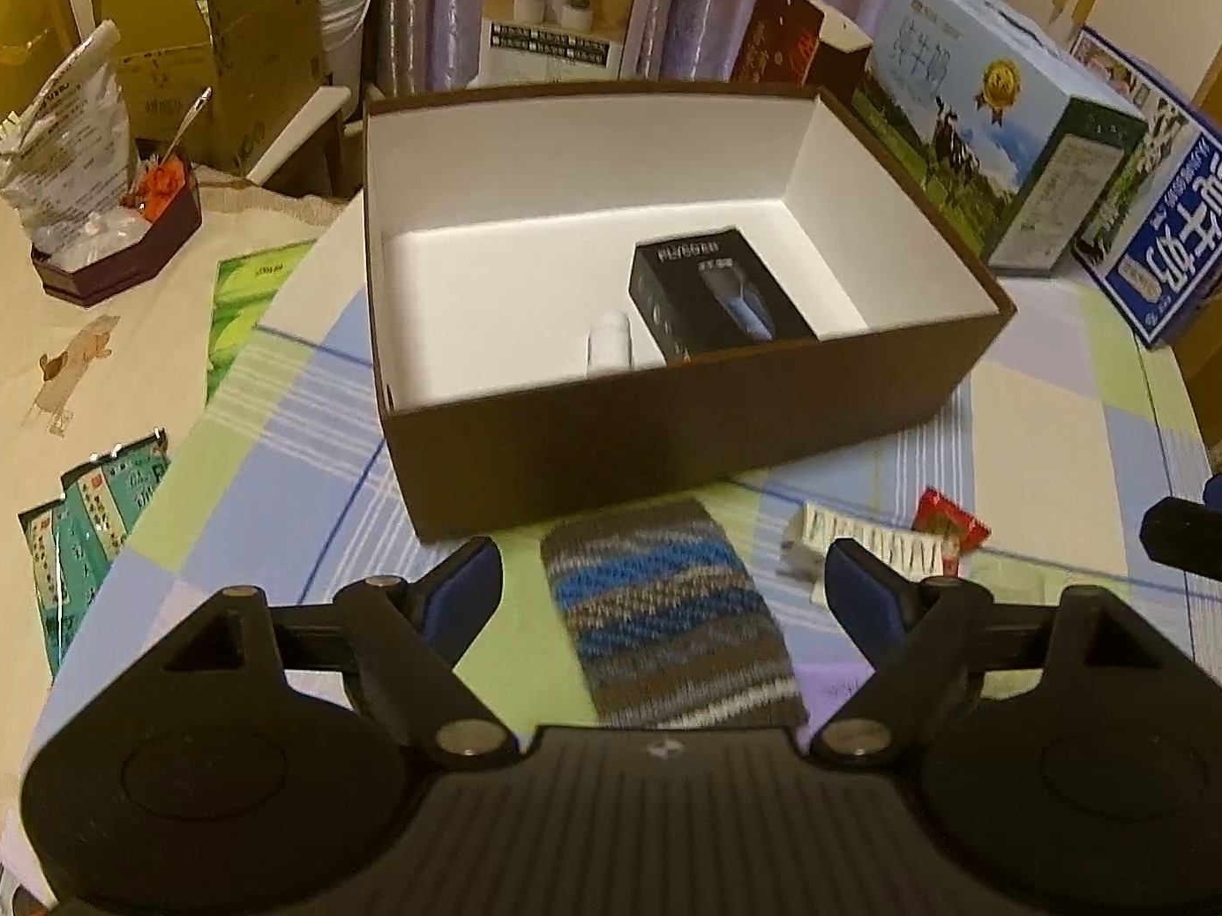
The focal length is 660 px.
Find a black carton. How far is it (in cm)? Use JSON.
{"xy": [718, 306], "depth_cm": 40.1}
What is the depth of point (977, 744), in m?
0.05
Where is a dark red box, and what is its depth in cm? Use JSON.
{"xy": [789, 41], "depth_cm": 50.4}
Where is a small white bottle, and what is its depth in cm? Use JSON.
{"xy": [610, 346], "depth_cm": 39.3}
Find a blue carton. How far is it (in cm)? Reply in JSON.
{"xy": [1186, 236], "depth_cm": 48.3}
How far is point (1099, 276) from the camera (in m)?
0.60
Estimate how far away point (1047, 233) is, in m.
0.52
